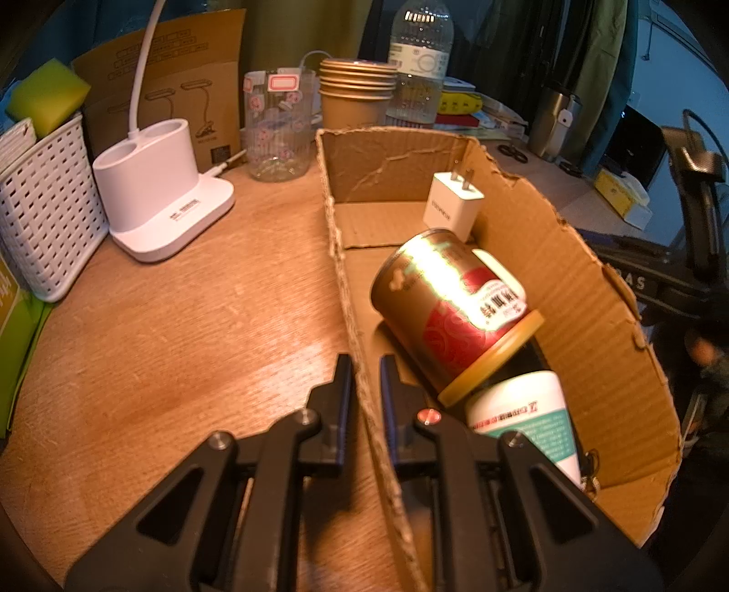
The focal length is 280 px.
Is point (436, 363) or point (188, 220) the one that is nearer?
point (436, 363)

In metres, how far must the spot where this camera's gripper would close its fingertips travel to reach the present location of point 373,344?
0.02

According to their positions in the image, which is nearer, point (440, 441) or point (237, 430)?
point (440, 441)

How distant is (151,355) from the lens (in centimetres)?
12.0

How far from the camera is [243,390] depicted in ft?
0.39

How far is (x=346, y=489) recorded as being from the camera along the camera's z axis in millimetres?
99

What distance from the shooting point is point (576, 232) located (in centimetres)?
11.6

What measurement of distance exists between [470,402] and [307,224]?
16.1 cm

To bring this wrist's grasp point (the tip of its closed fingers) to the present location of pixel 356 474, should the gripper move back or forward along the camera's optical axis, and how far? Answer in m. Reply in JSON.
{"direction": "back", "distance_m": 0.026}

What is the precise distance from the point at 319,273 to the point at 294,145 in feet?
0.42

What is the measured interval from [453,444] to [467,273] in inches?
2.49

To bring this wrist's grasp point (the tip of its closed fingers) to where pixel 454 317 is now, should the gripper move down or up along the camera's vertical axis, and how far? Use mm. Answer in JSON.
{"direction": "up", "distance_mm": 27}

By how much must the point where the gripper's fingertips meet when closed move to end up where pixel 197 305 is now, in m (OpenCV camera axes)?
(-0.096, -0.029, 0.014)

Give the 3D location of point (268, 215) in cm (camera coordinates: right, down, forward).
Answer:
(-7.2, -6.1, 20.2)

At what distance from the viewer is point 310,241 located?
0.19 metres

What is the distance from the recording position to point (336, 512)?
0.09 m

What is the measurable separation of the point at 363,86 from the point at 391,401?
235mm

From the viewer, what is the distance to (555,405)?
77 millimetres

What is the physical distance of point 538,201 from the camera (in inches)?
5.42

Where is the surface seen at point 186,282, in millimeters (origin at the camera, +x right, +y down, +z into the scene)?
(-111, -8, 153)

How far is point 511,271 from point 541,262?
0.088 ft

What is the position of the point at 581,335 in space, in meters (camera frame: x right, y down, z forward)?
(0.116, 0.021, 0.114)

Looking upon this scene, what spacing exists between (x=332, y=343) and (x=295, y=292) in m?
0.04

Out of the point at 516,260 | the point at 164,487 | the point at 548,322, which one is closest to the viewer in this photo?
the point at 164,487

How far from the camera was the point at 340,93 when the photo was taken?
0.645ft

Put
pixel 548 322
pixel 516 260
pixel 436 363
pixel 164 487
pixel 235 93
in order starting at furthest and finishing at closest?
pixel 235 93, pixel 516 260, pixel 548 322, pixel 436 363, pixel 164 487

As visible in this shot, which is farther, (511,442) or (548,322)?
(548,322)
